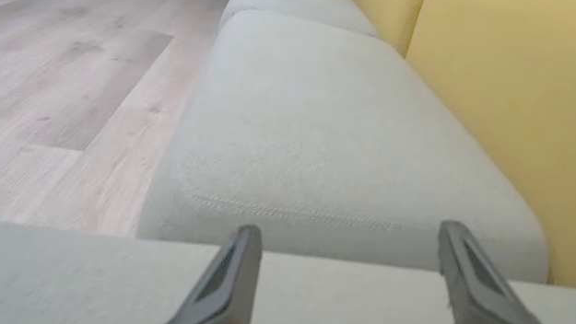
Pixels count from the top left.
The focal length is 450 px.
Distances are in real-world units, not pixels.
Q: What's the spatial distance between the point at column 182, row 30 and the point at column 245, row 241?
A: approximately 248 centimeters
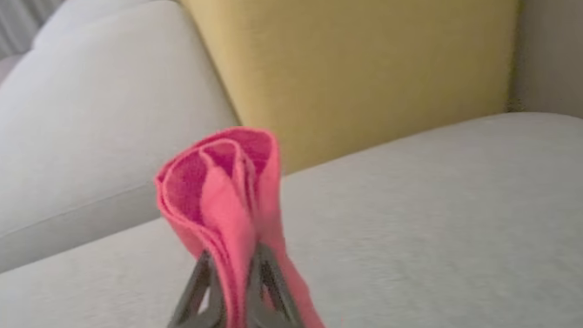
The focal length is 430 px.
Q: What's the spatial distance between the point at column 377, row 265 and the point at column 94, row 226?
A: approximately 39 centimeters
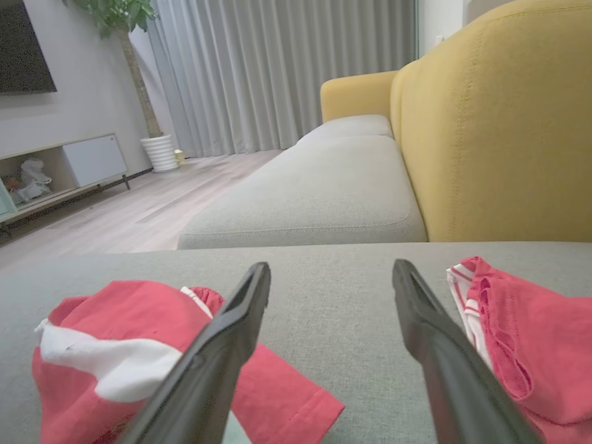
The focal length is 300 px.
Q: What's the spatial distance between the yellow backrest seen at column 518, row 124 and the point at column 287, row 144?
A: approximately 363 centimeters
